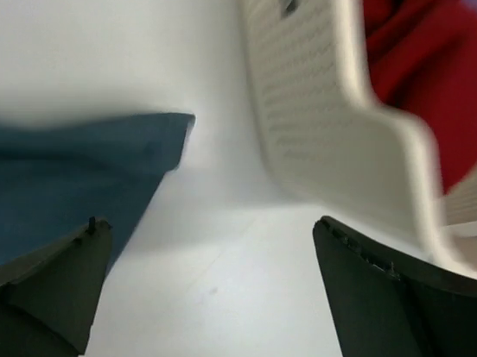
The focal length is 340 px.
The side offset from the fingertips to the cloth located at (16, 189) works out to 6.1 in left.
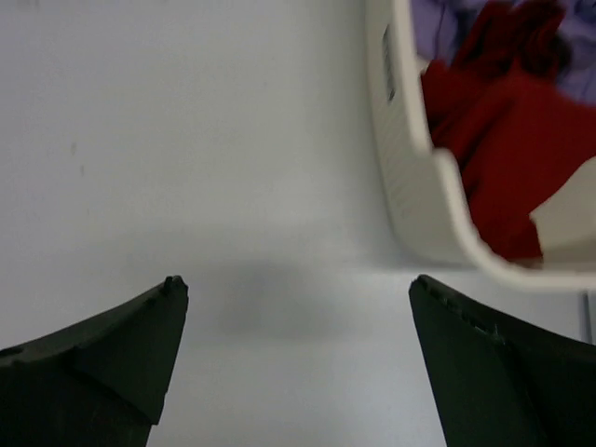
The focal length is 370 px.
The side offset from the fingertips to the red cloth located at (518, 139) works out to 5.7 in right.
